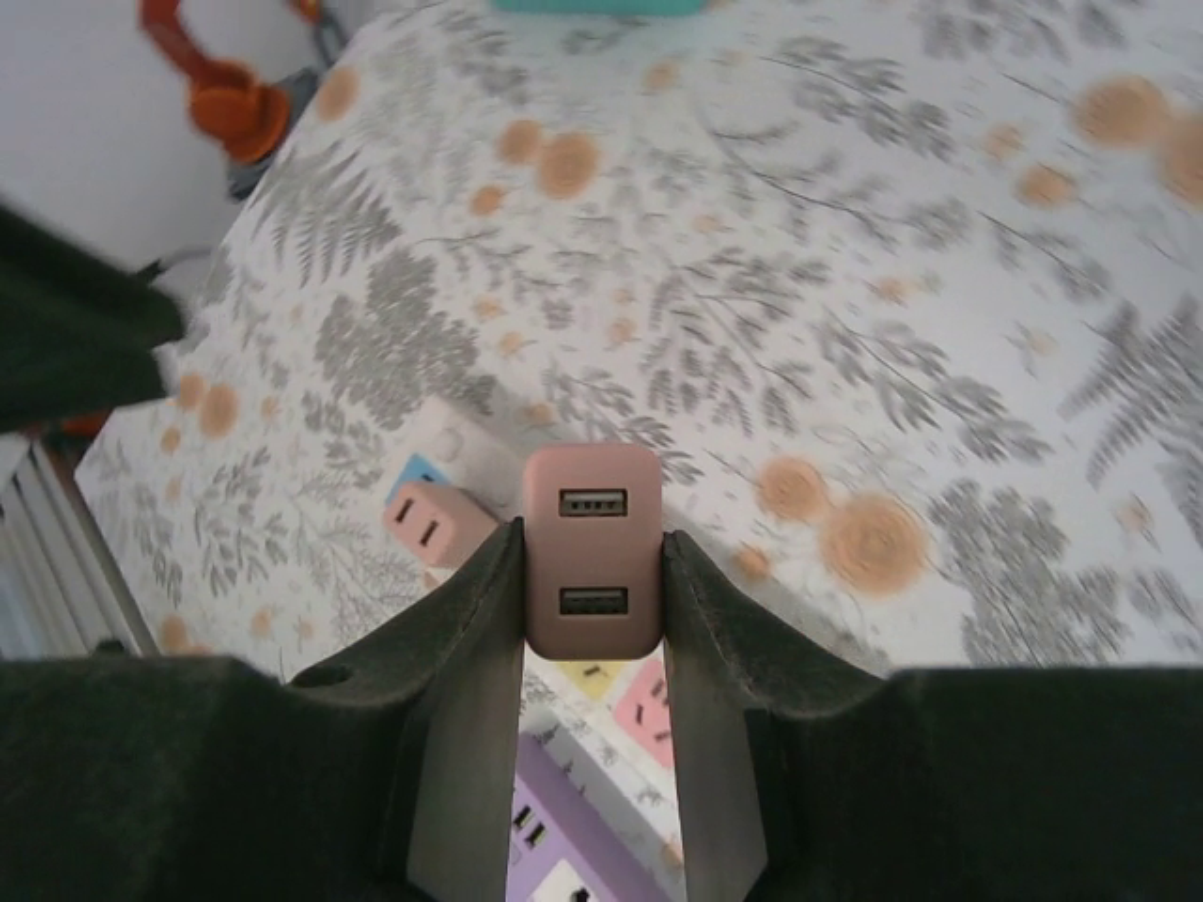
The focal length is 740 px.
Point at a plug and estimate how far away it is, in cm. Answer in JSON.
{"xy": [591, 493], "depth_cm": 13.5}
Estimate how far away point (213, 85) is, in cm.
54.8
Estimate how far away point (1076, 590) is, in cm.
27.5
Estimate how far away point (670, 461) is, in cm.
35.9
